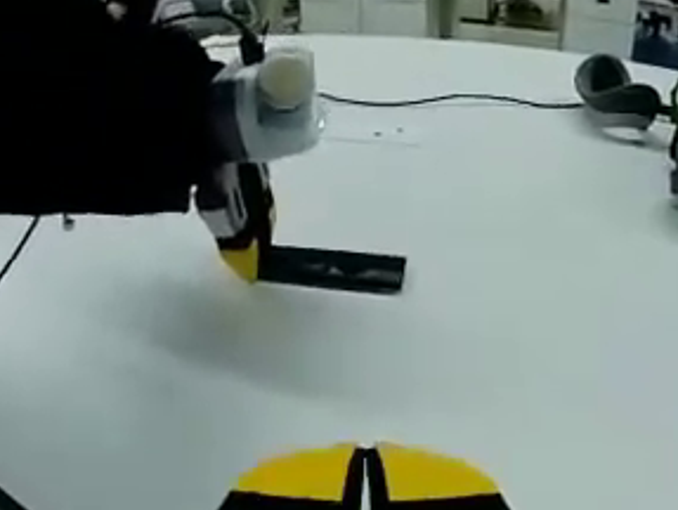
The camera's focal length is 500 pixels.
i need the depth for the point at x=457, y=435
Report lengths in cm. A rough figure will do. Approximately 31 centimetres.
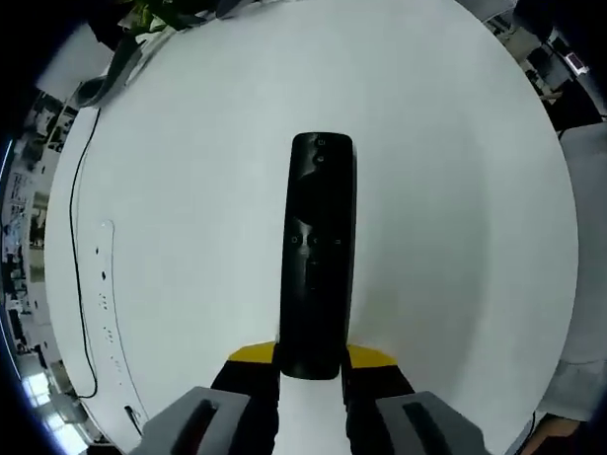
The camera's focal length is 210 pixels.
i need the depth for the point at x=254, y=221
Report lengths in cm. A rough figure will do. Approximately 13 centimetres.
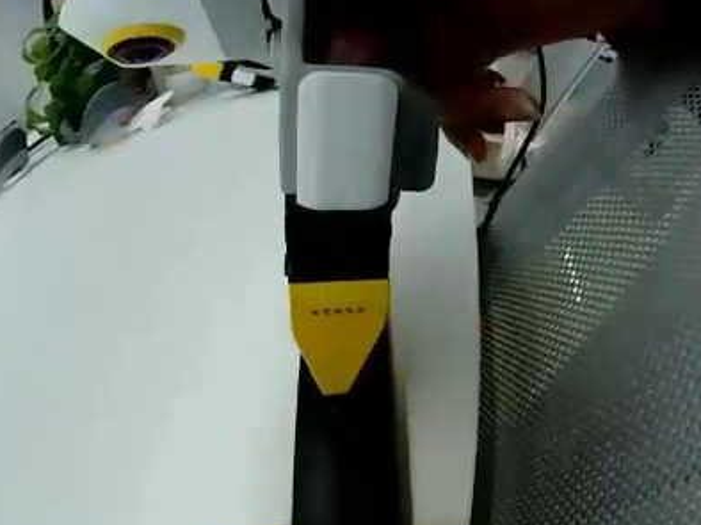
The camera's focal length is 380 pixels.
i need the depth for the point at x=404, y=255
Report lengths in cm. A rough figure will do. Approximately 22 centimetres.
